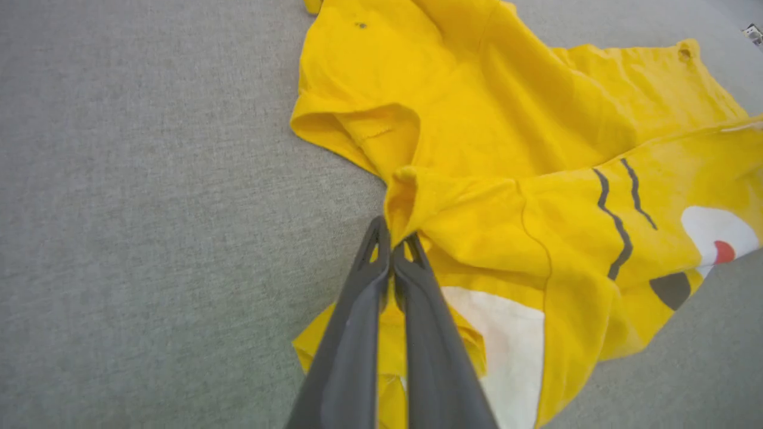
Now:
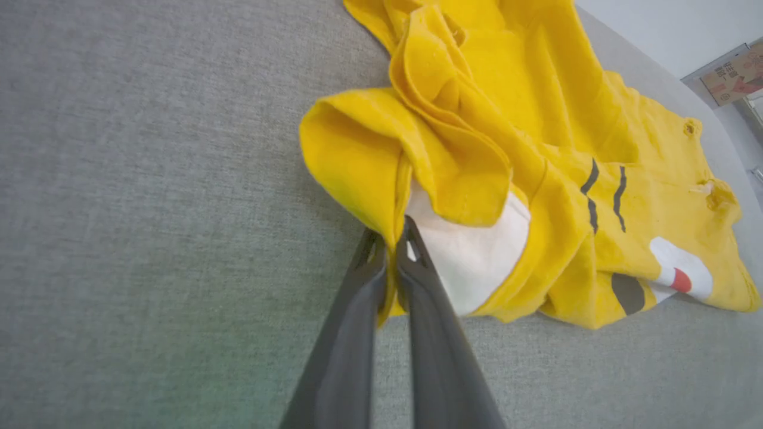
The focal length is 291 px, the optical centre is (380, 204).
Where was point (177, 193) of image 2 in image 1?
[227, 396]
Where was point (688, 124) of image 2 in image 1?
[682, 49]
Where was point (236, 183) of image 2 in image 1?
[270, 363]
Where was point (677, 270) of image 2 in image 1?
[717, 243]
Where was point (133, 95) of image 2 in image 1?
[157, 325]
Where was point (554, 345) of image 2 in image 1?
[610, 371]
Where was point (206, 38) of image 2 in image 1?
[193, 238]
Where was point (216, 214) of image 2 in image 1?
[264, 400]
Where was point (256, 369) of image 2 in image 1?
out of view
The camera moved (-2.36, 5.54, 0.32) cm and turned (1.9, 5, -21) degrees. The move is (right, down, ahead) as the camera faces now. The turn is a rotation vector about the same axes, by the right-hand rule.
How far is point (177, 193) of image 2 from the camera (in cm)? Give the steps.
Same point in image 1: (227, 396)
Lens distortion: too large to triangulate
Depth: about 10.1 cm
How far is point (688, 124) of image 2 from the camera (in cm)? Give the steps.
Same point in image 1: (682, 49)
Lens distortion: too large to triangulate
Depth: about 31.1 cm
